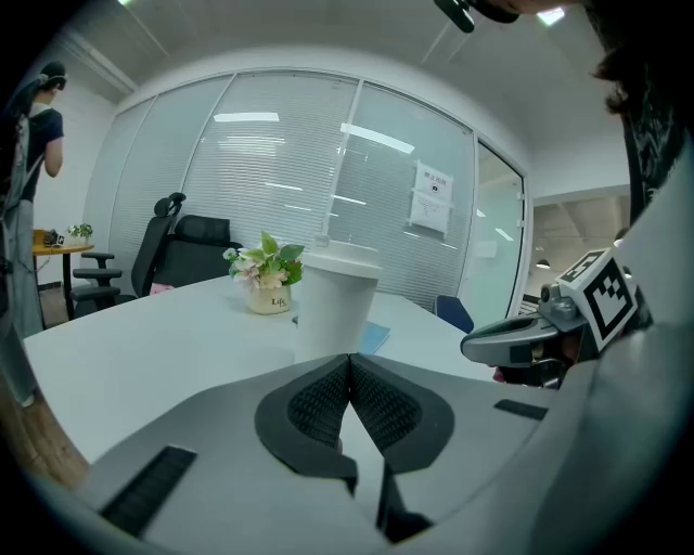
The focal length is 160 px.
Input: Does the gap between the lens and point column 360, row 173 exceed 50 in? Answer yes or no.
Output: No.
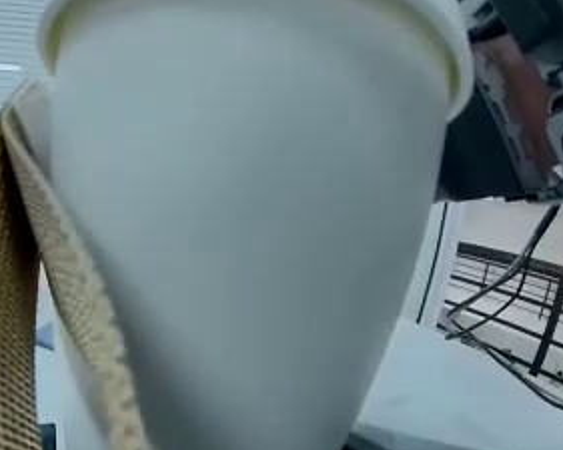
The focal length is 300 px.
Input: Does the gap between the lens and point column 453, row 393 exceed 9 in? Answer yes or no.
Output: Yes.
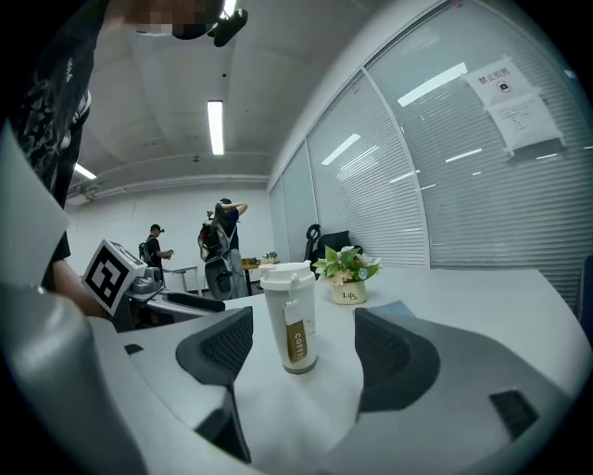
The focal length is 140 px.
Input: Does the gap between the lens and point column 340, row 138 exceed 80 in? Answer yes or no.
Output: No.
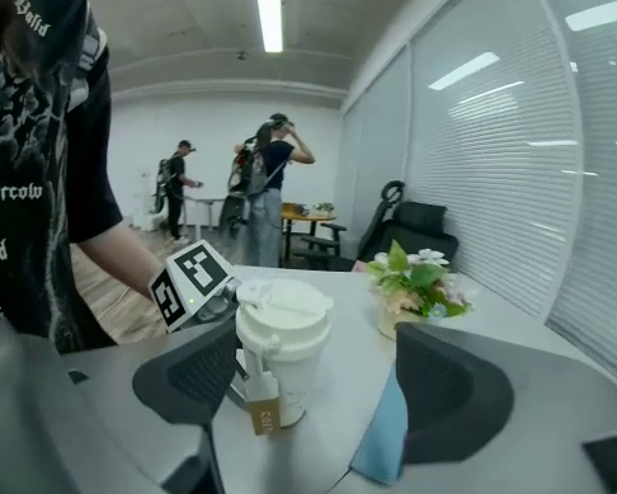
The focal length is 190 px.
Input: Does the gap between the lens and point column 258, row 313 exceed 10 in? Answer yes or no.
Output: No.
